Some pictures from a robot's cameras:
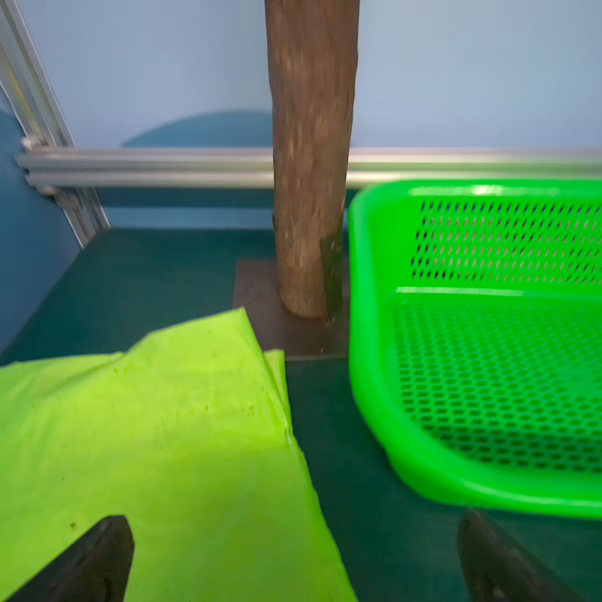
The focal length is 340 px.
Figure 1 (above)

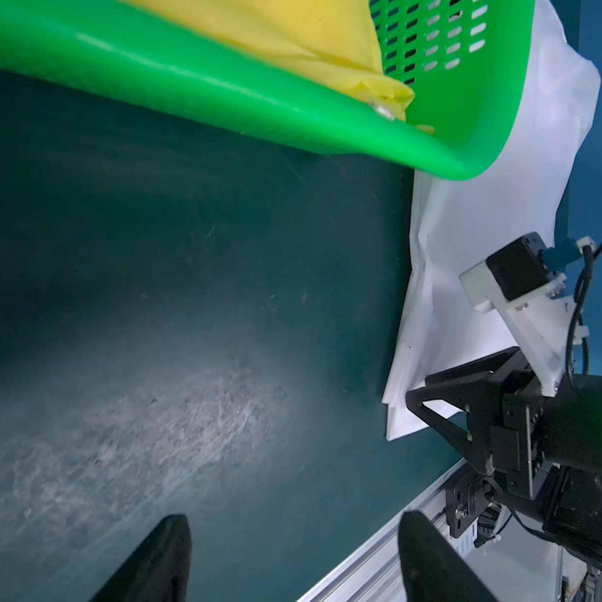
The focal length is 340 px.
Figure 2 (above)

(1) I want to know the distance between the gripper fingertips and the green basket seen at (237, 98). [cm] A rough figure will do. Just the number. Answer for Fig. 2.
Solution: 10
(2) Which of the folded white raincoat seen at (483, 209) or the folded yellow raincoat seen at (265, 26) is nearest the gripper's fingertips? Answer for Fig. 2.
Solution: folded yellow raincoat
